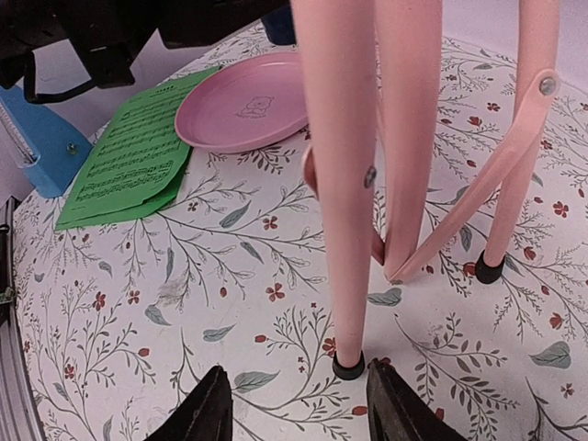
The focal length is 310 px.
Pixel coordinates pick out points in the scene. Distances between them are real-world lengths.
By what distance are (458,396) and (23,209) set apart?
2.081ft

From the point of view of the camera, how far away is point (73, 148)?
39.1 centimetres

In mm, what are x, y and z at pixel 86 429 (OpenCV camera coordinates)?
(-175, 177, 181)

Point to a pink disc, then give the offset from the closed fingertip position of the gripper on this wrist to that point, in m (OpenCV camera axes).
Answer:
[243, 110], offset (-0.064, -0.184, 0.269)

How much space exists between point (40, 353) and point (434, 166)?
0.432m

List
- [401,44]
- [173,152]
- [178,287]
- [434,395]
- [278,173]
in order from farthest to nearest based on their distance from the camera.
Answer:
1. [173,152]
2. [278,173]
3. [178,287]
4. [434,395]
5. [401,44]

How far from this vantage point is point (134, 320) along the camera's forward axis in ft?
0.770

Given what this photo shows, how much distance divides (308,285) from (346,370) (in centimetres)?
7.2

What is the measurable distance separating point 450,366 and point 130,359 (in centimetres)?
23.8

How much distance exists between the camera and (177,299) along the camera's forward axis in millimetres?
237

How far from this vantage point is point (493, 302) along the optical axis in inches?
7.02

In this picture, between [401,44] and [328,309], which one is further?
[328,309]

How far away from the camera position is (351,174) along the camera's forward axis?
0.062 metres

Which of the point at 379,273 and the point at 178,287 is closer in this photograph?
the point at 379,273

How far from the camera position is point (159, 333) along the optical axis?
223 mm

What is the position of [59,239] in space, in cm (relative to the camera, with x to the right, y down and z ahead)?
(-30.4, 2.7, 32.4)

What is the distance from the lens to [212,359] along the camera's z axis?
0.203 metres

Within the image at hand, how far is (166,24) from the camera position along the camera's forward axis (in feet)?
0.278
